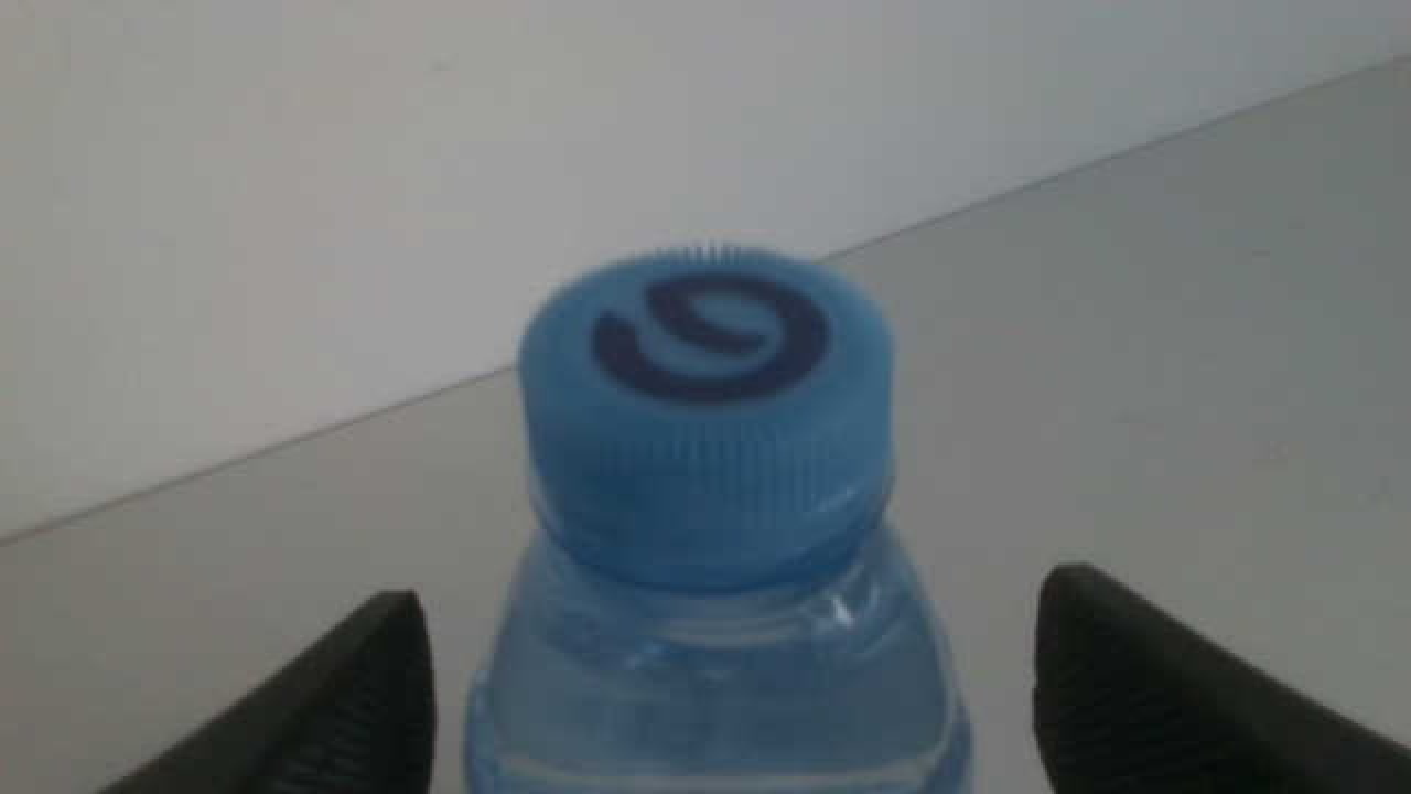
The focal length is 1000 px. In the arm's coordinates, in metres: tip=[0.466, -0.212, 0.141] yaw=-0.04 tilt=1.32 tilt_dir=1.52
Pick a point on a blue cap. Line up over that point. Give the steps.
Blue cap: pixel (711, 420)
Where the gripper would land: below the picture
Offset right in the picture ≈ 0.001 m
Offset up in the picture ≈ 0.196 m
Picture right, in the arm's axes = (cos(yaw), sin(yaw)) = (cos(-0.04), sin(-0.04)) = (0.999, -0.040)
Picture up, in the arm's axes = (-sin(yaw), cos(yaw)) = (0.040, 0.999)
Move = offset right × picture right + offset up × picture up = 0.001 × (0.999, -0.040) + 0.196 × (0.040, 0.999) = (0.009, 0.196) m
Target = tip + move = (0.466, -0.212) + (0.009, 0.196) = (0.475, -0.016) m
Length of the move = √(0.009² + 0.196²) = 0.196 m
Lined up before moving (within 0.02 m)? 0.196 ≥ 0.02, so no
